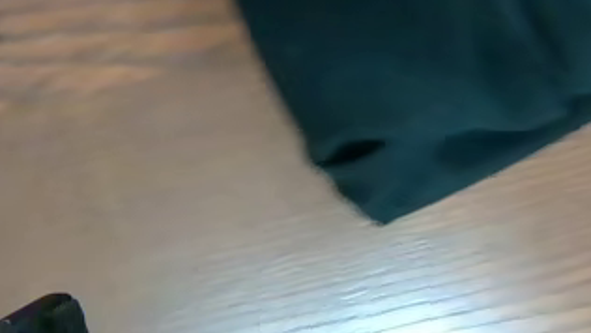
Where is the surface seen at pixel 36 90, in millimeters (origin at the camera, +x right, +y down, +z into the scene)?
(-123, -37, 309)

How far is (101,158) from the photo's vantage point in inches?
12.14

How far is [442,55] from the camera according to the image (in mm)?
285

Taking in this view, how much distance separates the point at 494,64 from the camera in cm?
28.6

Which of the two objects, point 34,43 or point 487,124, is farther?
point 34,43

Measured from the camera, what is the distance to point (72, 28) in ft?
1.010

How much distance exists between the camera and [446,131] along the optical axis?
0.287 metres

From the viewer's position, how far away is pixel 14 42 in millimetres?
309

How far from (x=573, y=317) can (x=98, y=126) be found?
25.5 centimetres

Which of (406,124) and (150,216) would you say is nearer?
(406,124)

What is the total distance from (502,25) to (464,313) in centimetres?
14.5

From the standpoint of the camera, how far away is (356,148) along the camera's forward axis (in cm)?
29.2

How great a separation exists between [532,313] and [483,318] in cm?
2.5

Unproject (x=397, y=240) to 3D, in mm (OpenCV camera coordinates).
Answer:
(52, 36, 304)

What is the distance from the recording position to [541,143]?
0.295 metres

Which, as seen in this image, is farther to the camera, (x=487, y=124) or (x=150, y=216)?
(x=150, y=216)

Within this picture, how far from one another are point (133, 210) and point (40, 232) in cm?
4.4

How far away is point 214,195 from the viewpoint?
0.307 m

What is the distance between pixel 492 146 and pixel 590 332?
108 mm

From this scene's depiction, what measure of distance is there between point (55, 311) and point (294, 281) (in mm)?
217

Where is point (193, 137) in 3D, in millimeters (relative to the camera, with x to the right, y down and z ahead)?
(-49, -15, 307)
